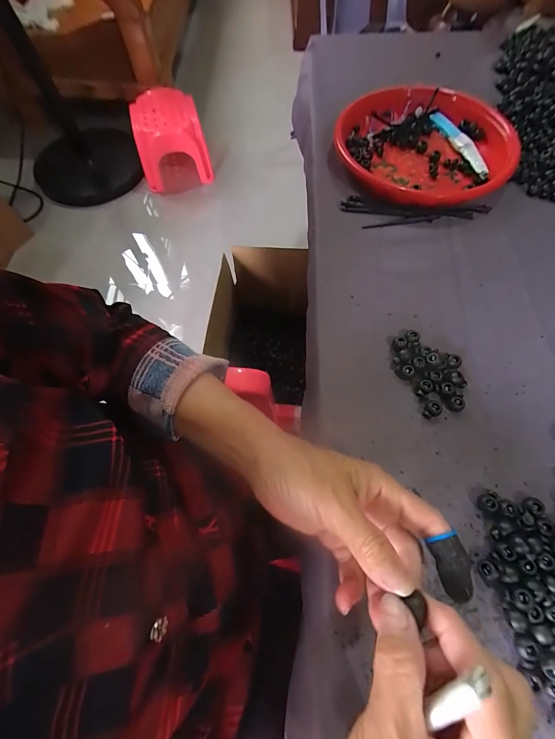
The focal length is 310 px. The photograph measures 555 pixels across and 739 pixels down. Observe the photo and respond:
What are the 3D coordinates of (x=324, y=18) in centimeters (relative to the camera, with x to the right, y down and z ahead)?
(18.1, -135.8, 121.3)

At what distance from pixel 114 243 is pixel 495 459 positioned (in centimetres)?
148.6

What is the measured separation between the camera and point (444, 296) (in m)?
0.38

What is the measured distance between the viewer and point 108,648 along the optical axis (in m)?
0.17

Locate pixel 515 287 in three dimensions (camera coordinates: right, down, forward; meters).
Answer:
(0.288, -0.099, 0.379)

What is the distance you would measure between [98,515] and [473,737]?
20.8 centimetres

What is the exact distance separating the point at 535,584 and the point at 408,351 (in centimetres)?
22.0

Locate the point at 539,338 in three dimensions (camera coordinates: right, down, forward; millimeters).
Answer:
(297, -35, 355)

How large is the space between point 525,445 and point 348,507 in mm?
237

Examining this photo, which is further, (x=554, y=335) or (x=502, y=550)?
(x=554, y=335)

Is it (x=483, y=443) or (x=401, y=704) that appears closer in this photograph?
(x=401, y=704)

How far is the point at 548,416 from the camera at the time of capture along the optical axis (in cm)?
31.9

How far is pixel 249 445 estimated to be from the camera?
224 millimetres

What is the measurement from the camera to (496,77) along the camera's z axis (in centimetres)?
59.2

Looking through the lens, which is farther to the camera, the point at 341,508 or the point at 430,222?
the point at 430,222

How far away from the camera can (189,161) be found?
1.20m

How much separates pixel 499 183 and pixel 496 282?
168 millimetres

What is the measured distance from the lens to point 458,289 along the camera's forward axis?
15.07 inches

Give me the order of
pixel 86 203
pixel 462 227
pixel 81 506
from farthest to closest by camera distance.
pixel 86 203 > pixel 462 227 > pixel 81 506

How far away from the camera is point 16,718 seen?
0.14 meters

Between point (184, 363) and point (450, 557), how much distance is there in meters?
0.24

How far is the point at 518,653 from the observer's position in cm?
24.0

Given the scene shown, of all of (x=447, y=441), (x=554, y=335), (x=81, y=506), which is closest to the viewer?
(x=81, y=506)
